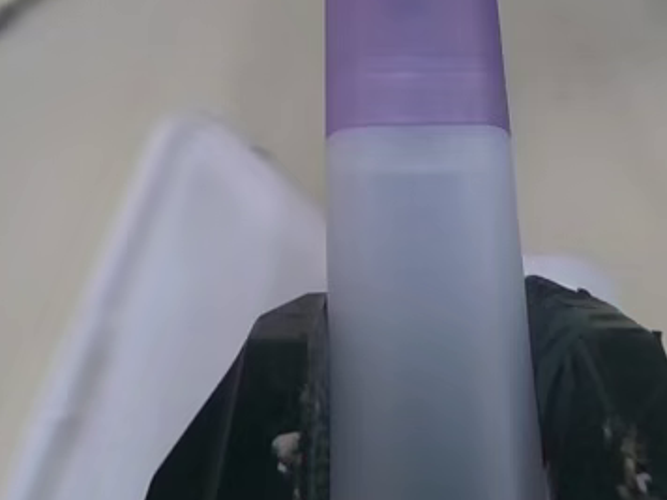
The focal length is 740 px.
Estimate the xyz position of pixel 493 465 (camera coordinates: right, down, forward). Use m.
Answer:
(0.017, 0.024, 0.080)

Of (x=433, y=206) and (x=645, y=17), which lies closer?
(x=433, y=206)

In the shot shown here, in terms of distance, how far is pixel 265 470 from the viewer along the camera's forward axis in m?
0.062

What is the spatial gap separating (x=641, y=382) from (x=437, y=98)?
4.3 cm

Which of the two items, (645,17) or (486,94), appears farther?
(645,17)

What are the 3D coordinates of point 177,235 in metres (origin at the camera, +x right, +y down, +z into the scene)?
(-0.043, -0.004, 0.208)

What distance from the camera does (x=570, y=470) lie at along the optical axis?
0.243ft

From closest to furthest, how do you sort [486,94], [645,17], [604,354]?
[604,354] → [486,94] → [645,17]

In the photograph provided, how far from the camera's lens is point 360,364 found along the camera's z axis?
8.6cm

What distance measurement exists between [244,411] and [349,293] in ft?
0.082

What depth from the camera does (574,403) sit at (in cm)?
7.4

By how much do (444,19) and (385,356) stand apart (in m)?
0.045

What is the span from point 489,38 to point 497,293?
0.114 feet

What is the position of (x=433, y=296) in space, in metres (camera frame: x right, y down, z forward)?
(0.012, 0.005, 0.086)

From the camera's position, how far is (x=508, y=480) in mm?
80

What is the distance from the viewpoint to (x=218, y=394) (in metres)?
0.072

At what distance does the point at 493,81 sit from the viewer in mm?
95

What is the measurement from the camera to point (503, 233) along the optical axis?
90mm

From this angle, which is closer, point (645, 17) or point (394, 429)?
point (394, 429)

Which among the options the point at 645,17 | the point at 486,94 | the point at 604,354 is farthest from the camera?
the point at 645,17

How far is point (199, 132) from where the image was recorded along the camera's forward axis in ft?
0.760

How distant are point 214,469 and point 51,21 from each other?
0.451 m
